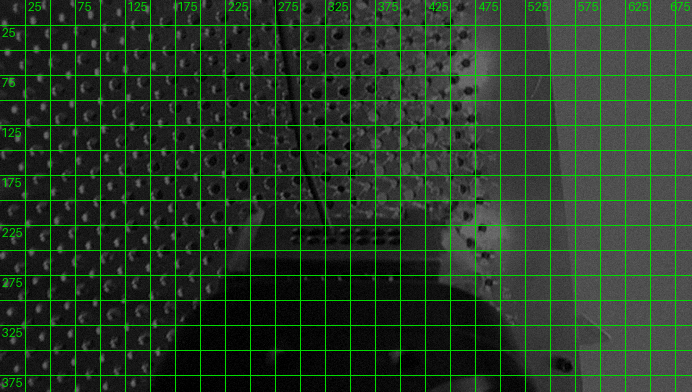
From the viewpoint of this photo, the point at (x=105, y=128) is 13.8 in away.
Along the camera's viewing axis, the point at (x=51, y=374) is 13.7 in out.
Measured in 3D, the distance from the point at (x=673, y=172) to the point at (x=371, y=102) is 9.2 in.
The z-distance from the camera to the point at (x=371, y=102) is 14.0 in.
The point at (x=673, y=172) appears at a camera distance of 14.6 in.
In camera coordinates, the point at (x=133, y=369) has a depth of 13.8 in.
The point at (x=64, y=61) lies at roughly 13.6 in from the camera.
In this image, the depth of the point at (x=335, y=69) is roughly 14.0 in.
